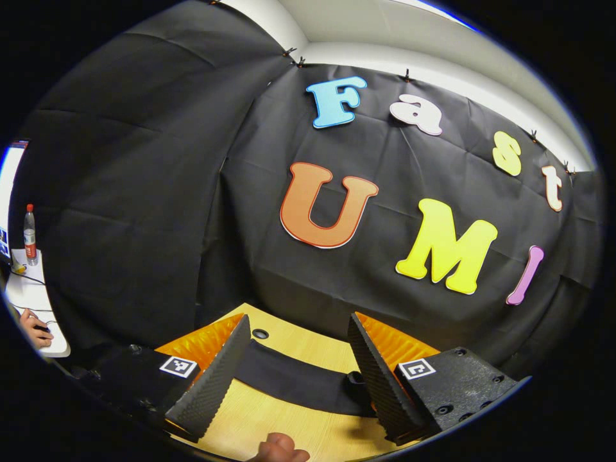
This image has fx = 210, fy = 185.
Query: What's the camera depth reading for the jeans at x=294, y=384?
A) 0.37 metres
B) 0.78 metres
Result: A
Query: What's the camera depth reading for pixel x=357, y=110?
A) 0.68 metres
B) 1.08 metres
Result: A
Query: What's the camera depth reading for pixel x=204, y=354?
A) 0.27 metres
B) 0.18 metres
C) 0.12 metres
D) 0.08 metres
Result: D
Query: What's the camera depth reading for pixel x=255, y=339?
A) 0.08 metres
B) 0.28 metres
C) 0.15 metres
D) 0.52 metres
Result: D
Query: What's the camera depth reading for pixel x=335, y=212?
A) 0.37 metres
B) 0.20 metres
C) 0.11 metres
D) 0.66 metres
Result: D
Query: What's the camera depth reading for pixel x=240, y=279?
A) 1.07 metres
B) 0.75 metres
C) 0.53 metres
D) 0.37 metres
Result: B
